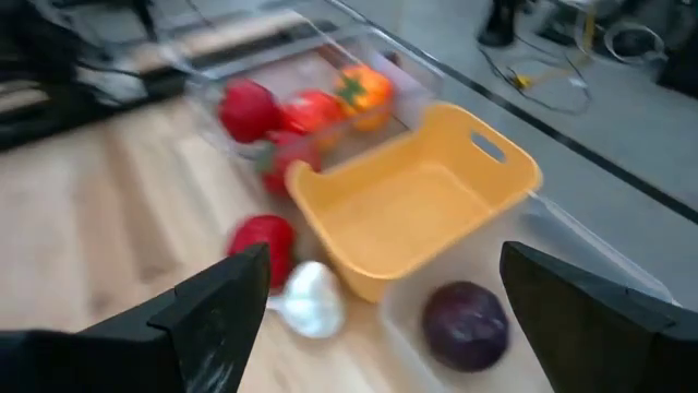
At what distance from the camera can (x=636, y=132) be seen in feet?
5.712

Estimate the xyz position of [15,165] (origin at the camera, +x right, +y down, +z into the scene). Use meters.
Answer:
(-0.424, -0.041, 0.438)

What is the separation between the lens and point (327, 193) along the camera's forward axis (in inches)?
14.57

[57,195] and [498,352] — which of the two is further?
[57,195]

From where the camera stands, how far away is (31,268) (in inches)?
13.59

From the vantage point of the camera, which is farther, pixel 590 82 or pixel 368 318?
pixel 590 82

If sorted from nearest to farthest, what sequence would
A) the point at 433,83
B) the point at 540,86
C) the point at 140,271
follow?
the point at 140,271 → the point at 433,83 → the point at 540,86

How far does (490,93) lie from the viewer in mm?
1970

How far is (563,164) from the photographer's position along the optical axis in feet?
5.280

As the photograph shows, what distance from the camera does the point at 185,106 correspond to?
0.516m

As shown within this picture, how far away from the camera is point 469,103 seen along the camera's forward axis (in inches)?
75.71

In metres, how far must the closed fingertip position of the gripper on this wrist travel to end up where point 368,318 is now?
0.221

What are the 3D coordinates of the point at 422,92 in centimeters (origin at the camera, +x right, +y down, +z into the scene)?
(7.9, -12.4, 41.4)

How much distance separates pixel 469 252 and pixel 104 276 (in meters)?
0.347

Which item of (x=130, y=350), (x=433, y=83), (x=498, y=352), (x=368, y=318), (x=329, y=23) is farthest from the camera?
(x=329, y=23)

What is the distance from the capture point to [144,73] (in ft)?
1.745

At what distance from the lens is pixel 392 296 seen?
26.9cm

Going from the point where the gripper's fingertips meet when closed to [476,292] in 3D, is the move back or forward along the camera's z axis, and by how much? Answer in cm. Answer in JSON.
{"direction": "forward", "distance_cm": 16.6}

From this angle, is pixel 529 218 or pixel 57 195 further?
pixel 57 195

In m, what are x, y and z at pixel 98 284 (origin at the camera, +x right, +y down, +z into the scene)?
(-0.244, 0.082, 0.334)

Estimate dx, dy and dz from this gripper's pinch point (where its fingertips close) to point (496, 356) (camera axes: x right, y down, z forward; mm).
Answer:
(94, 98, 150)

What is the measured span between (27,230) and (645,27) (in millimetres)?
3102

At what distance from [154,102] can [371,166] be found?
359 mm

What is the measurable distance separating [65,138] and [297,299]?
1.408 feet

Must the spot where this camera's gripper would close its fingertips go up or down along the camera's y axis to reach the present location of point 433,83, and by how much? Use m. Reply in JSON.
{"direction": "up", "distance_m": 0.145}

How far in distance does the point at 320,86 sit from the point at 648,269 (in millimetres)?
1382

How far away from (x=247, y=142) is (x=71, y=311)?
0.224m
